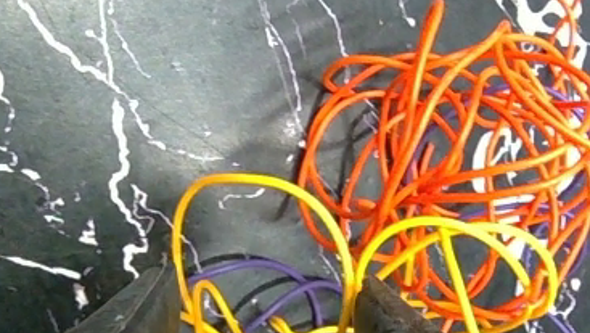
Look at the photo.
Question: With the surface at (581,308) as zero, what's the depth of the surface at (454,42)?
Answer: -5 cm

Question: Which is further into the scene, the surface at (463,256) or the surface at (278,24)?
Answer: The surface at (463,256)

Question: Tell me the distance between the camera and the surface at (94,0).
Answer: 16 cm

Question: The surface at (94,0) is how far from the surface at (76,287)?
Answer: 7 cm

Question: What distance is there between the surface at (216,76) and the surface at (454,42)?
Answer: 8 cm

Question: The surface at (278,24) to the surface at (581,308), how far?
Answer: 16 cm

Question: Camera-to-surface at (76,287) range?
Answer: 17 cm

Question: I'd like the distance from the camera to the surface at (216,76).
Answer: 17 cm

